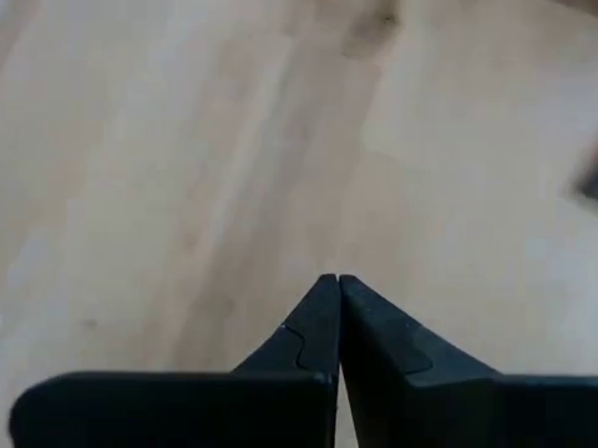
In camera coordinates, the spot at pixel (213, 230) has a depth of 0.140 meters.
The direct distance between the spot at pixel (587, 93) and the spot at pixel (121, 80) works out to 0.187 meters.
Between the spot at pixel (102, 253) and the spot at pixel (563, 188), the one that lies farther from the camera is the spot at pixel (563, 188).
